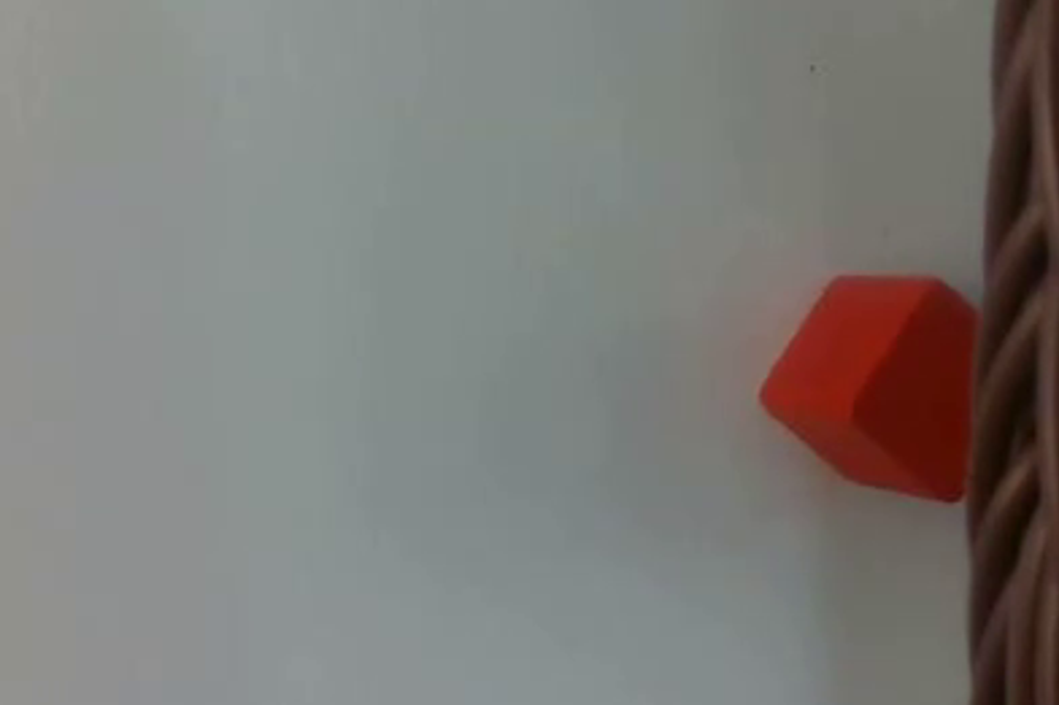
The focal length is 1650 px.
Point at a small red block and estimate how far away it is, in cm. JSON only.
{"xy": [876, 387], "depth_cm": 29.5}
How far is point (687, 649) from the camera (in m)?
0.312
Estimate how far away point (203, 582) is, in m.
0.274
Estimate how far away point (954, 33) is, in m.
0.330
